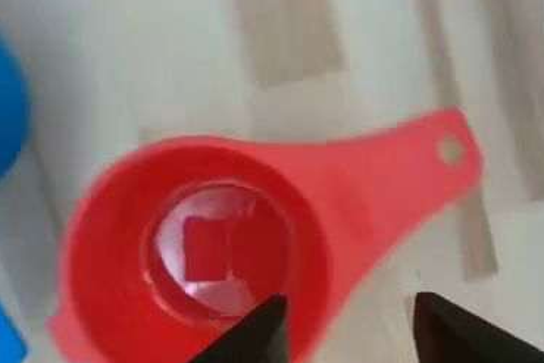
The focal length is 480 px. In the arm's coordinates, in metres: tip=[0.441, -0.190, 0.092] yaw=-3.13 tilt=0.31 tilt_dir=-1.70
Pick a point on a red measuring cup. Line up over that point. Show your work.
Red measuring cup: at (202, 259)
Where the gripper would land: (334, 288)
Error right in the picture: about -0.050 m
Error up in the picture: about 0.004 m
Picture right, in the arm's axes = (cos(yaw), sin(yaw)) = (cos(-3.13), sin(-3.13)) = (-1.000, -0.012)
Picture up, in the arm's axes = (-sin(yaw), cos(yaw)) = (0.012, -1.000)
Move = error right * picture right + error up * picture up = -0.050 * (-1.000, -0.012) + 0.004 * (0.012, -1.000) = (0.050, -0.003) m
New position = tip + move = (0.441, -0.190) + (0.050, -0.003) = (0.491, -0.193) m
Length of the move = sqrt(0.050^2 + (-0.003)^2) = 0.050 m
Already lined up (within 0.02 m)? 0.050 >= 0.02, so no
